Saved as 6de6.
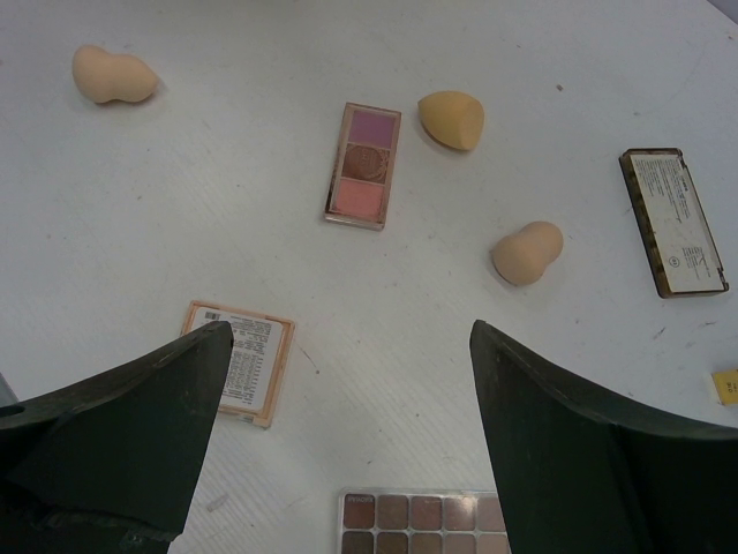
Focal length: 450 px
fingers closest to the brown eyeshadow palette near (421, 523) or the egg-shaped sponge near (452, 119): The brown eyeshadow palette
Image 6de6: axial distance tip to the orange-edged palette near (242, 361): 64 mm
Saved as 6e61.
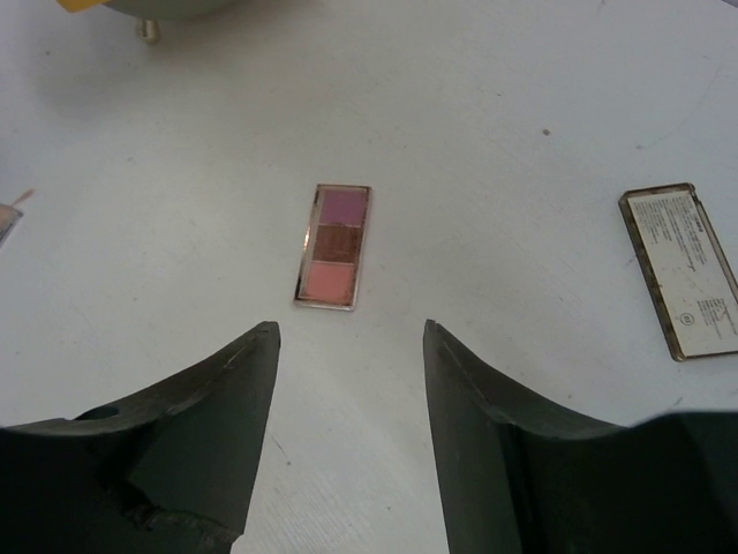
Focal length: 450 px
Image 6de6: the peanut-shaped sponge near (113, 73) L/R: Left
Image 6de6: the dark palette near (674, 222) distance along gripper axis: 184 mm
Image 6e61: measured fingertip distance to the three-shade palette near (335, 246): 212 mm
